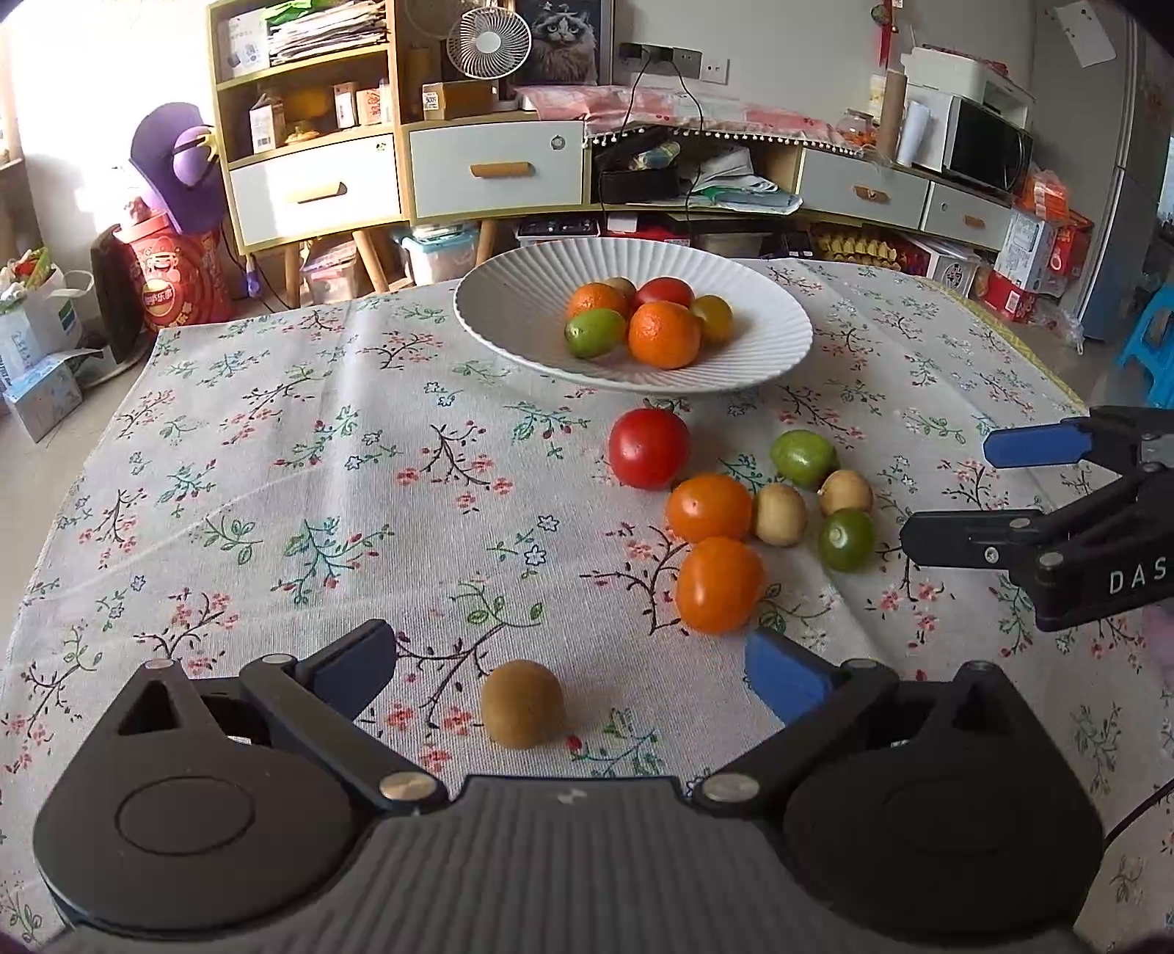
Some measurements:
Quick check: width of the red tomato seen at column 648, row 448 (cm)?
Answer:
3.6 cm
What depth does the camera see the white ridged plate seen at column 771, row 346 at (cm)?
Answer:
28.1 cm
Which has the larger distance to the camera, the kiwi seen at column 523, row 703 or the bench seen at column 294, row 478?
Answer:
the bench
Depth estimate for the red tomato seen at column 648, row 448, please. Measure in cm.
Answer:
22.9 cm
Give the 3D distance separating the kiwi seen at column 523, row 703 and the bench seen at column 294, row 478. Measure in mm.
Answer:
167 mm
